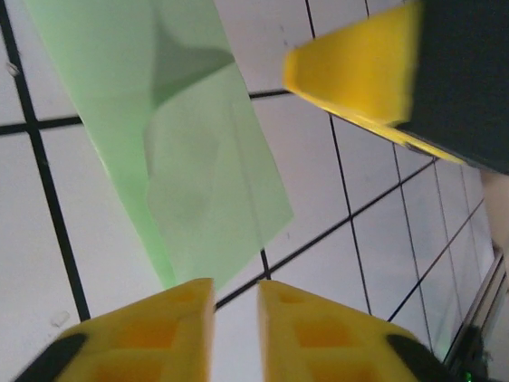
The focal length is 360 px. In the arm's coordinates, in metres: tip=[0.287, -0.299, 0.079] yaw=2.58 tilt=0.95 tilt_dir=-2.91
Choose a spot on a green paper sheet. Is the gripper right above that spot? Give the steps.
Green paper sheet: pixel (127, 20)
Spot straight below the gripper: (113, 271)
Offset right in the image ≈ 0.000 m
Offset up in the image ≈ 0.107 m
Image right, in the arm's axes = (cos(yaw), sin(yaw)) = (cos(2.58), sin(2.58)) = (-0.846, 0.533)
Image up, in the arm's axes = (-sin(yaw), cos(yaw)) = (-0.533, -0.846)
Move = offset right × image right + offset up × image up = 0.000 × (-0.846, 0.533) + 0.107 × (-0.533, -0.846) = (-0.057, -0.091) m
Goal = tip + move = (0.287, -0.299) + (-0.057, -0.091) = (0.230, -0.390) m
Length of the move = √((-0.057)² + (-0.091)²) = 0.107 m
Lined up (within 0.02 m)? 0.107 ≥ 0.02, so no
